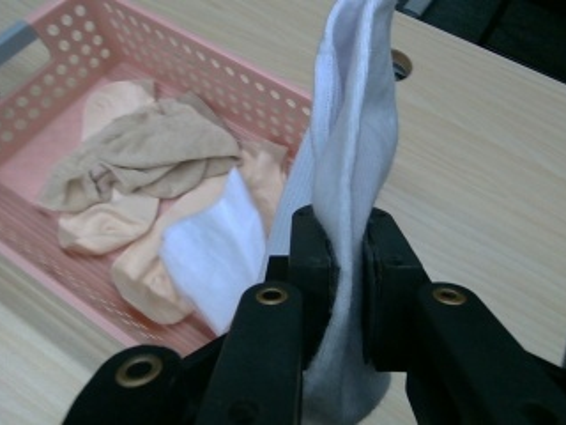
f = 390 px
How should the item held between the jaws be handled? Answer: Grip the soft fabric firmly enough that it doesn't slip, but avoid pulling hard and stretching it.
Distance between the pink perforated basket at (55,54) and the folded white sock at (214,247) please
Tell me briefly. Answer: ~23.3 cm
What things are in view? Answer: Pink basket, several socks, black gripper, wooden tabletop
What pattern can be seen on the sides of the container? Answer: Its sides are covered in rows of round holes.
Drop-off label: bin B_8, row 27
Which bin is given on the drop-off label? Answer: Bin B_8
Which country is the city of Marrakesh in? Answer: Marrakesh is in Morocco.
